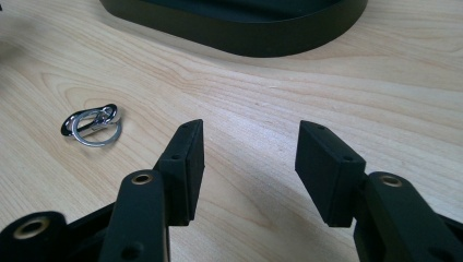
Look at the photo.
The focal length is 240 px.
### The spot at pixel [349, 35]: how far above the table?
0.0 cm

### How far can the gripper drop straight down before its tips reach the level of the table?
2.8 cm

